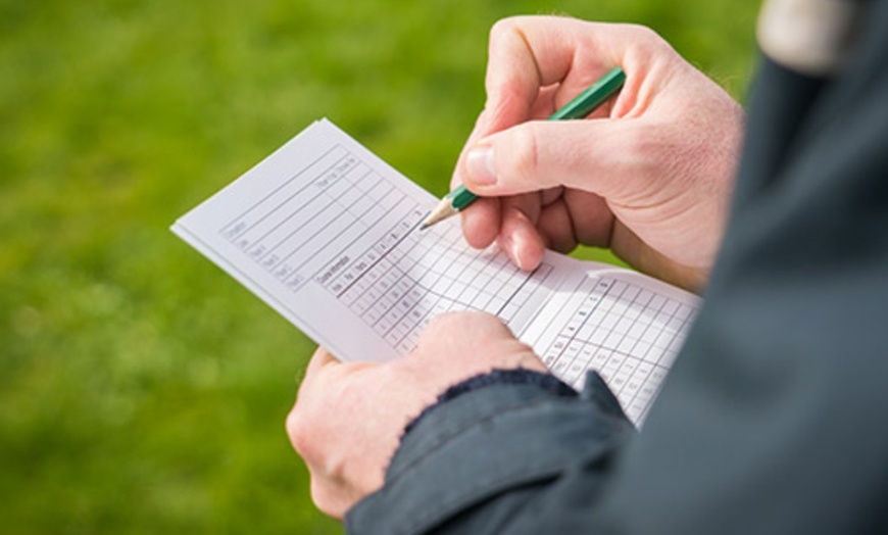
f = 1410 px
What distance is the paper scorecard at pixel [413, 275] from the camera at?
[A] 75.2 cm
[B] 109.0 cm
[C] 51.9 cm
C

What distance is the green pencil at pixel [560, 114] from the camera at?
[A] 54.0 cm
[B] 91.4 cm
A

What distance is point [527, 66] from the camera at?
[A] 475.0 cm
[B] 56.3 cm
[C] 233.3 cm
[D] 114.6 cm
B

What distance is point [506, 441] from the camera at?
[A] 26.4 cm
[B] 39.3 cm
B

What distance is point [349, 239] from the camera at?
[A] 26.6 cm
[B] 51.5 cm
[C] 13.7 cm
B

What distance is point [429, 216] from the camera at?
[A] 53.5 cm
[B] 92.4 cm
A

